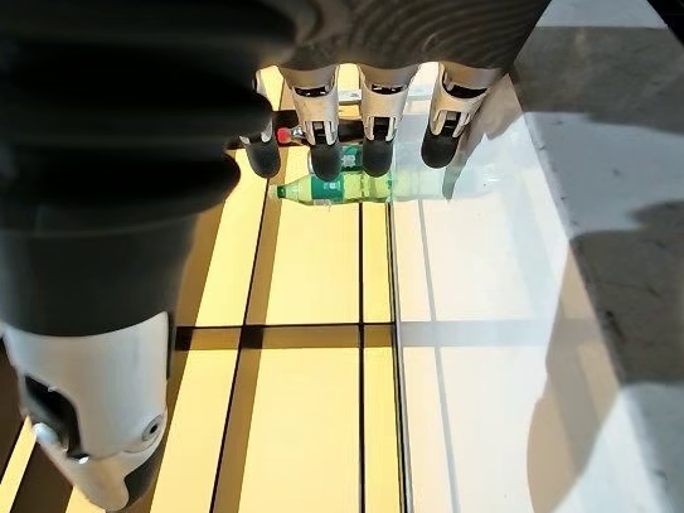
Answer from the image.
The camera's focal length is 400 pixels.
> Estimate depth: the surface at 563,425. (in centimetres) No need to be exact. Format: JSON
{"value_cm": 9}
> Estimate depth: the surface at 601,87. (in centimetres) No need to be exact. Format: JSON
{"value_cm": 11}
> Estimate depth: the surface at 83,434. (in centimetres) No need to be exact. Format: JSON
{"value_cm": 7}
